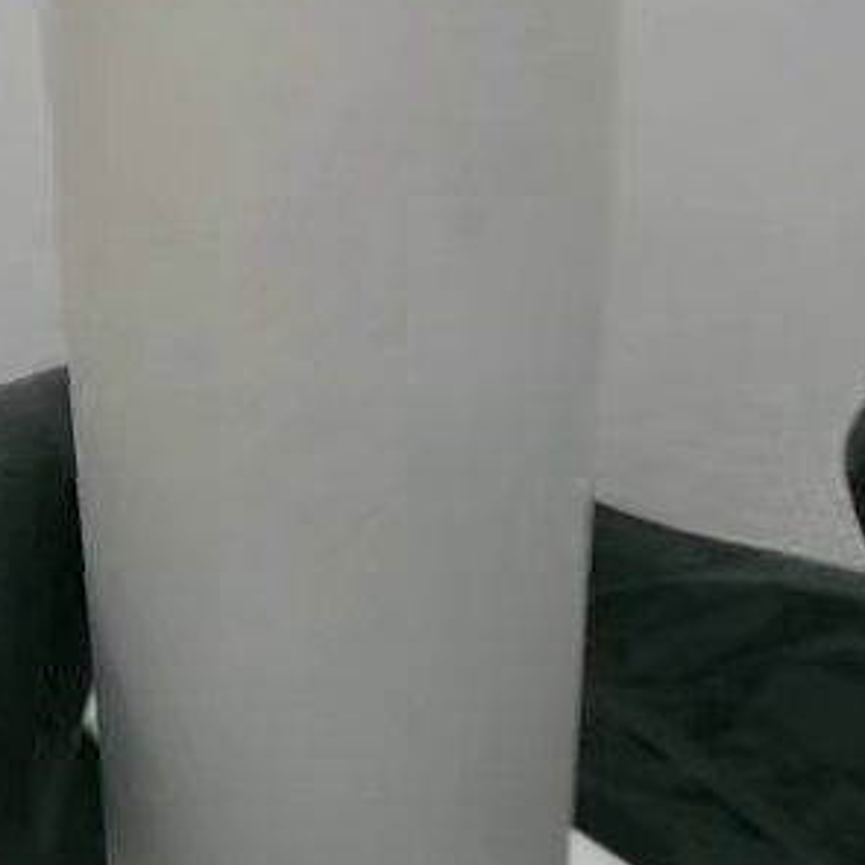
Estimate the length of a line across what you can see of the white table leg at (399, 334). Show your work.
Real span: about 3.4 cm
Edge pixels: (68, 341), (596, 330)
Span in pixels = sqrt((596 - 68)^2 + (341 - 330)^2) = 528 px
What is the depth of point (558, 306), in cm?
7.6
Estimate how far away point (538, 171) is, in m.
0.071
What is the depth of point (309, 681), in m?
0.073
